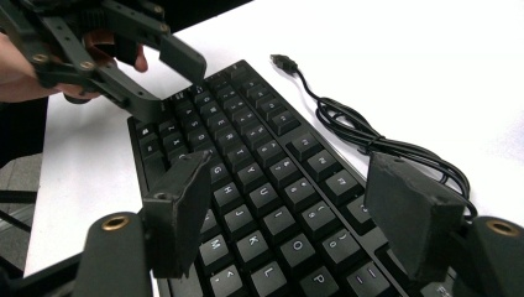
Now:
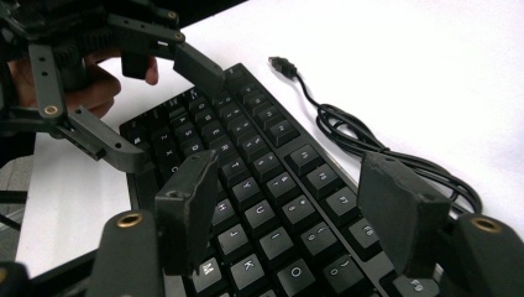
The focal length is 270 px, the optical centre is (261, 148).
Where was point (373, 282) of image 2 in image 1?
[369, 253]
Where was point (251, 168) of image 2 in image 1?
[255, 155]
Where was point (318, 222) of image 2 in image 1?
[318, 201]
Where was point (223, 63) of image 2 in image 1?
[226, 60]
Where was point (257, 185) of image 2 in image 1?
[261, 169]
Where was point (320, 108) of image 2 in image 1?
[320, 101]
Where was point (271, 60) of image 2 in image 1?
[272, 57]
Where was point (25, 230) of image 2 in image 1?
[38, 216]
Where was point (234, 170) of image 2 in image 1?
[239, 156]
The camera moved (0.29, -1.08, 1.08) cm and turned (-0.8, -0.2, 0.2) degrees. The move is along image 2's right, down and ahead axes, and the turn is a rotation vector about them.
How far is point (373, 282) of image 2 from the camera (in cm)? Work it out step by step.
In image 1: (369, 253)
Lens distortion: small
Without the rotation = (369, 253) rotated by (0.8, 0.2, -0.2) degrees = (370, 248)
Parallax in y = 248 - 282 = -34 px
Pixels from centre = 248 - 148 = 100 px
Depth = (focal length * move down - pixels from centre * move ahead) / parallax = (270 * (-1.08) - 100 * 1.08) / (-34) = (-291.6 - 108) / (-34) = -399.6 / (-34) = 11.8 cm
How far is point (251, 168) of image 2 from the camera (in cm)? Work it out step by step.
In image 1: (255, 155)
Lens distortion: small
Without the rotation = (255, 155) rotated by (0.8, 0.2, -0.2) degrees = (256, 151)
Parallax in y = 151 - 168 = -17 px
Pixels from centre = 151 - 148 = 3 px
Depth = (focal length * move down - pixels from centre * move ahead) / parallax = (270 * (-1.08) - 3 * 1.08) / (-17) = (-291.6 - 3.24) / (-17) = -294.84 / (-17) = 17.3 cm
